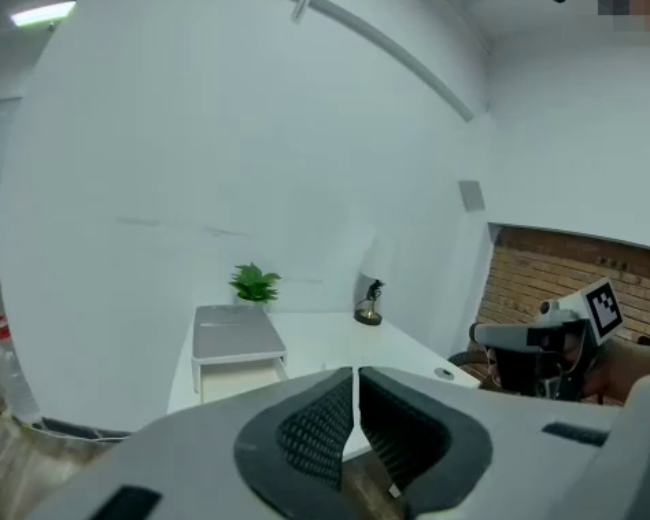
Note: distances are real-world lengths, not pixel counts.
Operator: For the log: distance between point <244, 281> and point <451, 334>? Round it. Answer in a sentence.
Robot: They're about 54 inches apart.
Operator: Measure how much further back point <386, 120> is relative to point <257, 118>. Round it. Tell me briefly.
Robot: Something like 8 inches.
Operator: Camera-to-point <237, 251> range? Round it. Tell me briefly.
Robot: Approximately 29 inches.
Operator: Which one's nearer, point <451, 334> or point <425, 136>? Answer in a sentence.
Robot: It's point <425, 136>.
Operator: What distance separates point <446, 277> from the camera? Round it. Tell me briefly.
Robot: 51 inches.
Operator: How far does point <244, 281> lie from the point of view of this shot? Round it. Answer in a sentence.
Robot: It's 26 inches away.
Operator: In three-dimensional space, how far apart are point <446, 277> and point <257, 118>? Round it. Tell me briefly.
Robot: ~56 inches
